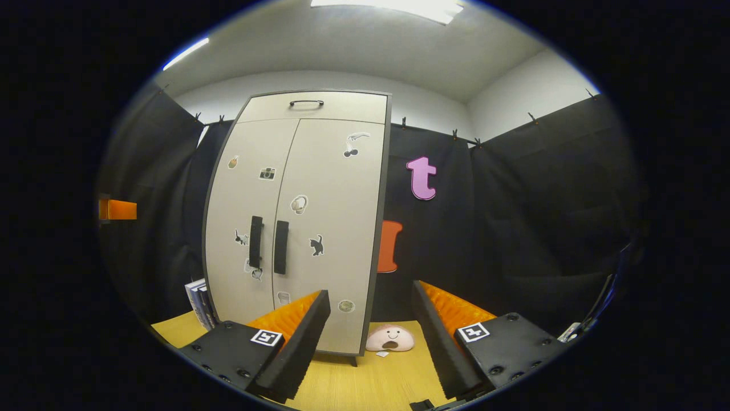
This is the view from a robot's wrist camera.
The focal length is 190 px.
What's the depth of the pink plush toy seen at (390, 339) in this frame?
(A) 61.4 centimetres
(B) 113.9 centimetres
A
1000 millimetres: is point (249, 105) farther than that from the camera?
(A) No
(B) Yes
A
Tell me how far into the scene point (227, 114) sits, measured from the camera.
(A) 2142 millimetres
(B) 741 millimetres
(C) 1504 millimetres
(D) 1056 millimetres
C
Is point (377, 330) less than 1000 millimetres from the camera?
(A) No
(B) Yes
B
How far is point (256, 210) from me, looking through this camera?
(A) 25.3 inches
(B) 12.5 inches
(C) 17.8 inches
C
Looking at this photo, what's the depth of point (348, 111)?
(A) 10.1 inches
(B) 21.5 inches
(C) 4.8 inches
B
